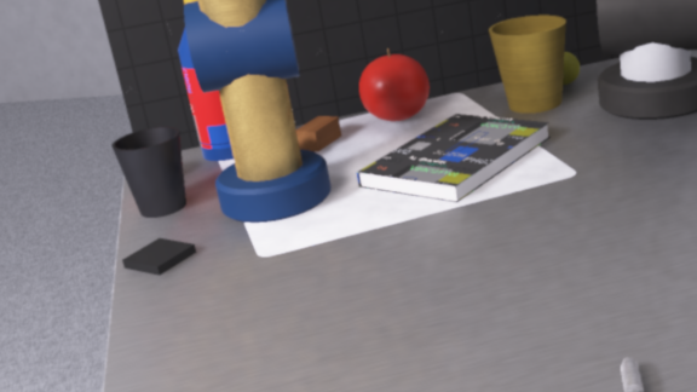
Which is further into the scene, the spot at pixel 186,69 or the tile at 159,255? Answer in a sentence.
The more distant is the spot at pixel 186,69.
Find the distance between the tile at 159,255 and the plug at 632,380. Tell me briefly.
Estimated: 46.1 cm.
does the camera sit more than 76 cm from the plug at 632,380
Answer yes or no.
no
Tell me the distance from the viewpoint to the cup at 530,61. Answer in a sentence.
It's 108.9 cm away.
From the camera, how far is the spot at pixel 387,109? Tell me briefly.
Roughly 114.0 cm.
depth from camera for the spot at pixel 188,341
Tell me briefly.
Roughly 77.0 cm from the viewpoint.
